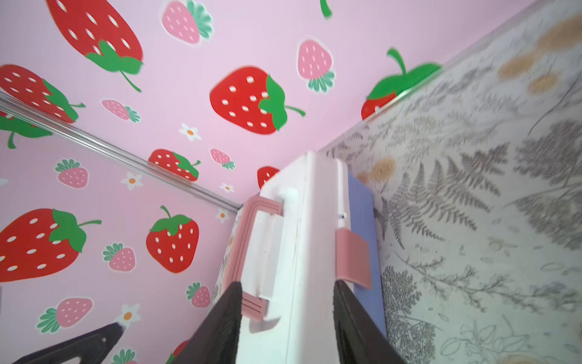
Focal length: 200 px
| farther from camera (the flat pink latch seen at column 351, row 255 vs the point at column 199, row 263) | point at column 199, row 263 |
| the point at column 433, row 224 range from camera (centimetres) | 23 |
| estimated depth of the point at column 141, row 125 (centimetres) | 60 |
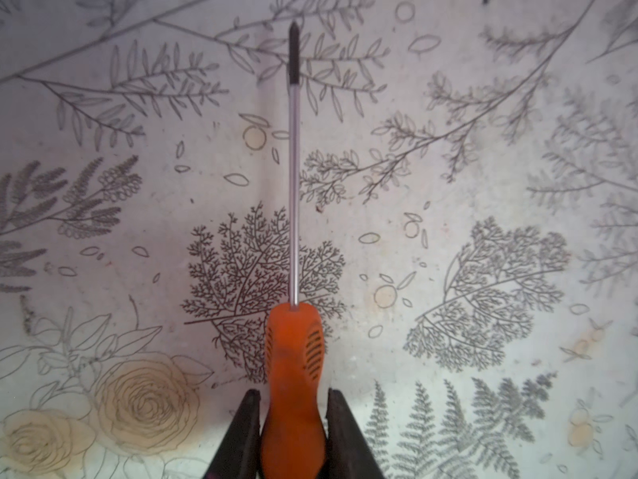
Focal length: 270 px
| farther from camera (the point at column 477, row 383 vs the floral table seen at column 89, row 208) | point at column 477, row 383 |
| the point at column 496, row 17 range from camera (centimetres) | 10 |
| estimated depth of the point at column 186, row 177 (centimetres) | 9 |
